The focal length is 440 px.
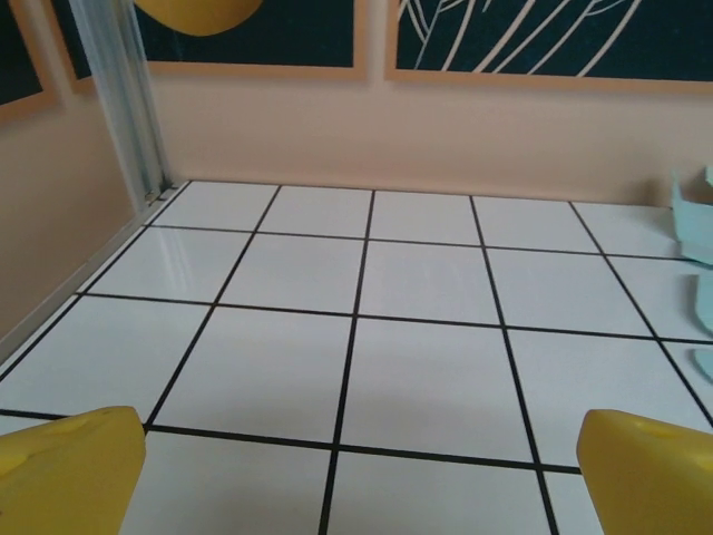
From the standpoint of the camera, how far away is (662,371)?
263 mm

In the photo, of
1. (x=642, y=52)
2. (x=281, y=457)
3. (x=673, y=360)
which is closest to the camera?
(x=281, y=457)

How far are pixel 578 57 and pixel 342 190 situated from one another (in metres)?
0.256

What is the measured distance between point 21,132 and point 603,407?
0.457m

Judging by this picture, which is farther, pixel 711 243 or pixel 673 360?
pixel 711 243

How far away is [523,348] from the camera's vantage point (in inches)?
10.97

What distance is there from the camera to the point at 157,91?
1.542ft

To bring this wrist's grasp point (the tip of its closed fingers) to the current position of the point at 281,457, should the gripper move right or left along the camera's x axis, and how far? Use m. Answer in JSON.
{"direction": "left", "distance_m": 0.037}

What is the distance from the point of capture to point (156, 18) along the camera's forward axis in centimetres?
43.0

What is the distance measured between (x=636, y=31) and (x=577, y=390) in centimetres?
33.9

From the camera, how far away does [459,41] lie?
41.2cm

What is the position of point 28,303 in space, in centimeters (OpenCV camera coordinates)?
(-26.2, 2.7, 35.1)

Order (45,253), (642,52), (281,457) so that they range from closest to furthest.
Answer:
(281,457), (45,253), (642,52)

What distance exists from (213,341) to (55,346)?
99 mm

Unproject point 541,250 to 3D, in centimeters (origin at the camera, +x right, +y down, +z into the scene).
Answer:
(15.9, -1.7, 37.3)

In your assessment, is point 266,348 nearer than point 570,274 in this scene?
Yes

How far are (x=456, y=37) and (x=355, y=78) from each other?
102mm

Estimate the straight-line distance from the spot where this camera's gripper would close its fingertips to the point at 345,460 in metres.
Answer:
0.135

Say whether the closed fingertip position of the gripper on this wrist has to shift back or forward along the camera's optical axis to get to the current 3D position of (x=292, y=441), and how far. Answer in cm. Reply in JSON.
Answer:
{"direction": "forward", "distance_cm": 12.9}

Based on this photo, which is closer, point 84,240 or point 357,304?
point 357,304

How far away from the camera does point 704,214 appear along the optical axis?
42.7 cm

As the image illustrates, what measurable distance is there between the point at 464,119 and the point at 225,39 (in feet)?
0.828

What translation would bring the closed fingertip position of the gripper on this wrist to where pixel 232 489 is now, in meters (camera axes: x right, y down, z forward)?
(-0.058, 0.067, 0.108)

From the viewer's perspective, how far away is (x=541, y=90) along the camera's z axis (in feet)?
1.400

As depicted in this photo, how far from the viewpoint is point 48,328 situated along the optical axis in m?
0.288

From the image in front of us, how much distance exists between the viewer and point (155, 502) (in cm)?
19.7

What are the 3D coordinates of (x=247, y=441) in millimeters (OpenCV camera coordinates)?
(-54, 87, 222)
